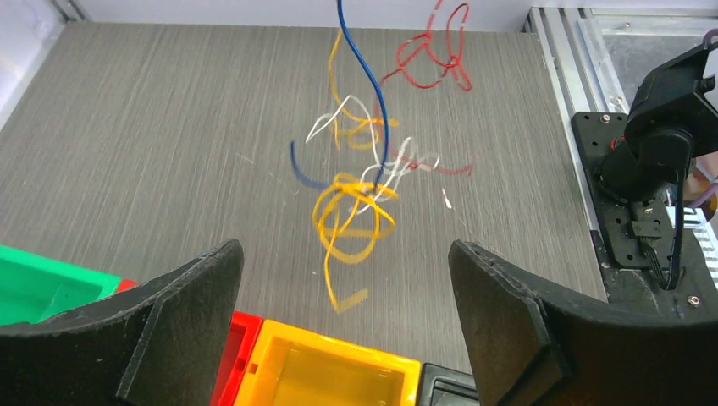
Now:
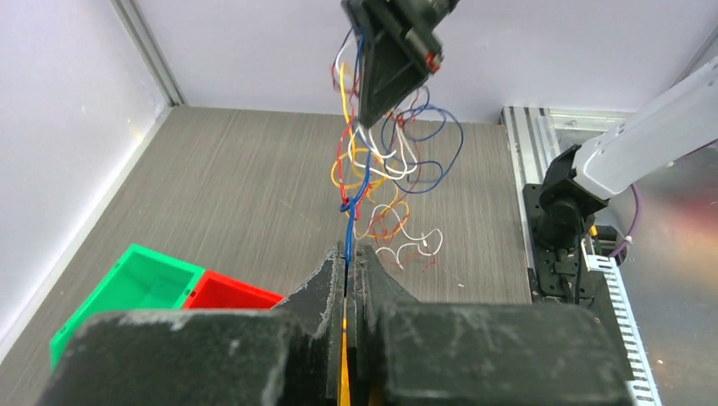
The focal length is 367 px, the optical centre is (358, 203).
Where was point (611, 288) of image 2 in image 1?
[706, 252]
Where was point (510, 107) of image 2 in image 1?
[540, 9]
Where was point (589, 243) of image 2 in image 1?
[667, 190]
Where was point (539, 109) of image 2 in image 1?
[578, 9]
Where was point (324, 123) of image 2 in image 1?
[290, 40]
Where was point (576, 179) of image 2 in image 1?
[707, 95]
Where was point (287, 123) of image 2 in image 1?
[237, 41]
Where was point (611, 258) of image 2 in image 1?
[697, 209]
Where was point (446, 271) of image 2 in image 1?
[482, 243]
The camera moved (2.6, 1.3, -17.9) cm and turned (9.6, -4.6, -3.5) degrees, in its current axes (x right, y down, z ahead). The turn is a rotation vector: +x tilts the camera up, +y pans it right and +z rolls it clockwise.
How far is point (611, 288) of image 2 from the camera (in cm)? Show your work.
Same point in image 1: (706, 252)
Lens distortion: small
Without the rotation = (706, 252) rotated by (-9.6, 4.6, 3.5) degrees = (779, 350)
Disparity in x = 779 − 611 = 168 px
Pixels from centre = 779 − 358 = 421 px
Depth = (focal length × move right − pixels from centre × move ahead) ÷ disparity = (367 × 2.6 − 421 × (-17.9)) ÷ 168 = (954.2 − (-7535.9)) ÷ 168 = 8490.1 ÷ 168 = 50.5 cm
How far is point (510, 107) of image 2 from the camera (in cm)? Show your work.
Same point in image 1: (540, 9)
Lens distortion: small
Without the rotation = (540, 9) rotated by (-9.6, 4.6, 3.5) degrees = (574, 87)
Disparity in x = 574 − 510 = 64 px
Pixels from centre = 574 − 358 = 216 px
Depth = (focal length × move right − pixels from centre × move ahead) ÷ disparity = (367 × 2.6 − 216 × (-17.9)) ÷ 64 = (954.2 − (-3866.4)) ÷ 64 = 4820.6 ÷ 64 = 75.3 cm
